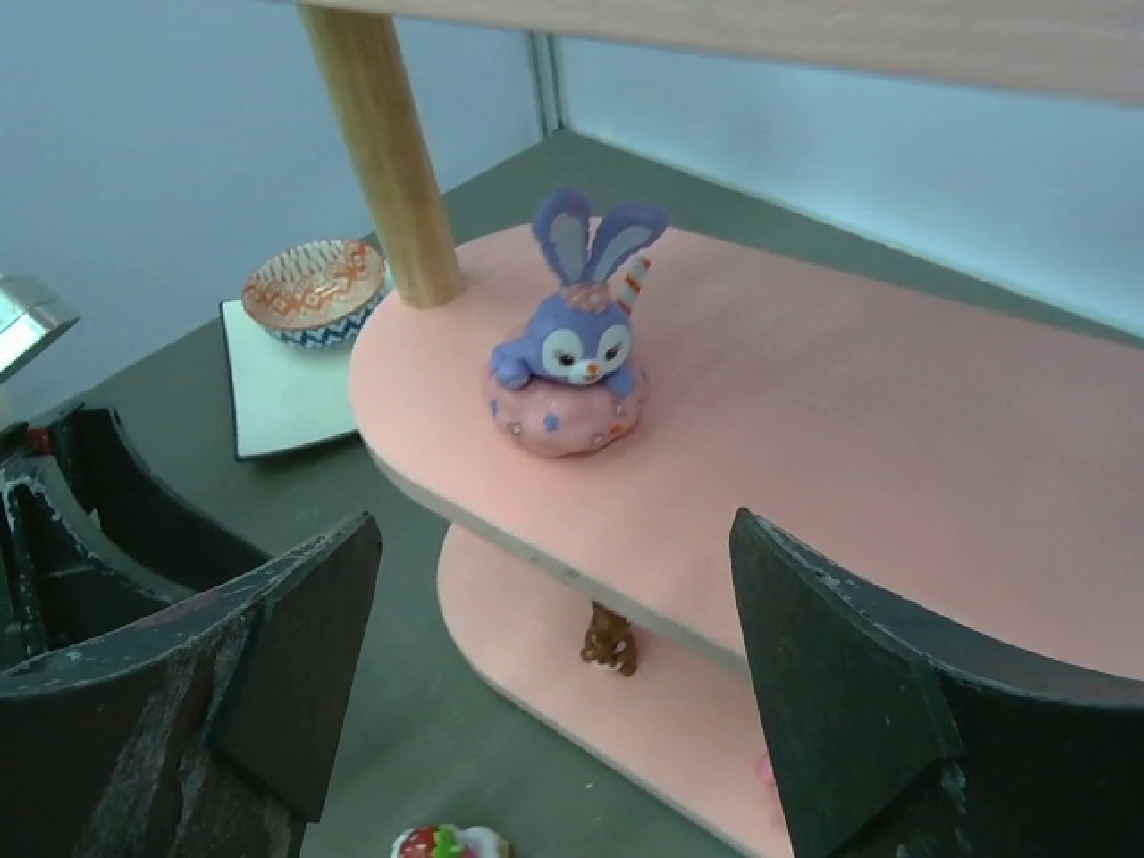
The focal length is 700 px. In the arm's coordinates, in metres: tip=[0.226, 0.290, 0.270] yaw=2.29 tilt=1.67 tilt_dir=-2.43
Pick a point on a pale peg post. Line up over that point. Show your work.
Pale peg post: at (354, 43)
Going straight down, the gripper lands at: (578, 666)
Offset right in the picture ≈ -0.064 m
Offset up in the picture ≈ 0.164 m
Picture right, in the arm's axes = (cos(yaw), sin(yaw)) = (cos(2.29), sin(2.29)) = (-0.659, 0.752)
Picture up, in the arm's axes = (-sin(yaw), cos(yaw)) = (-0.752, -0.659)
Move = offset right × picture right + offset up × picture up = -0.064 × (-0.659, 0.752) + 0.164 × (-0.752, -0.659) = (-0.081, -0.156) m
Goal = tip + move = (0.226, 0.290) + (-0.081, -0.156) = (0.145, 0.134) m
Distance to move = √((-0.081)² + (-0.156)²) = 0.176 m
Lined up to begin with (within 0.02 m)? 0.176 ≥ 0.02, so no
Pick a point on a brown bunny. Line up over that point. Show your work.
Brown bunny: at (610, 642)
Going straight down, the gripper lands at: (578, 666)
Offset right in the picture ≈ 0.005 m
Offset up in the picture ≈ 0.080 m
Picture right, in the arm's axes = (cos(yaw), sin(yaw)) = (cos(2.29), sin(2.29)) = (-0.659, 0.752)
Picture up, in the arm's axes = (-sin(yaw), cos(yaw)) = (-0.752, -0.659)
Move = offset right × picture right + offset up × picture up = 0.005 × (-0.659, 0.752) + 0.080 × (-0.752, -0.659) = (-0.063, -0.049) m
Goal = tip + move = (0.226, 0.290) + (-0.063, -0.049) = (0.163, 0.241) m
Distance to move = √((-0.063)² + (-0.049)²) = 0.080 m
Lined up to begin with (within 0.02 m)? 0.080 ≥ 0.02, so no
